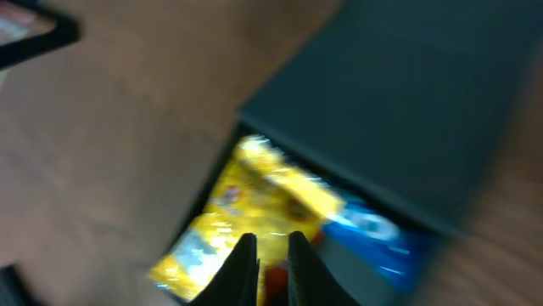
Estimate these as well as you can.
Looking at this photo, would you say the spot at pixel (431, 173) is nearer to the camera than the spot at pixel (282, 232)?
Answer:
Yes.
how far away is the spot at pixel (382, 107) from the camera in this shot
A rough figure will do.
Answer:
Around 24 cm.
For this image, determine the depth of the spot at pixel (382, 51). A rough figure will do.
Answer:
Around 28 cm.
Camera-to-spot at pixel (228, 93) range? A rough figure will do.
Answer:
Around 37 cm.
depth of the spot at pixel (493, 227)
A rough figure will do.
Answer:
Around 23 cm.
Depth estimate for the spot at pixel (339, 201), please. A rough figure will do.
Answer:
Around 24 cm.
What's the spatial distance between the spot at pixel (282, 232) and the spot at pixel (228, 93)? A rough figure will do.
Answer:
Around 21 cm.
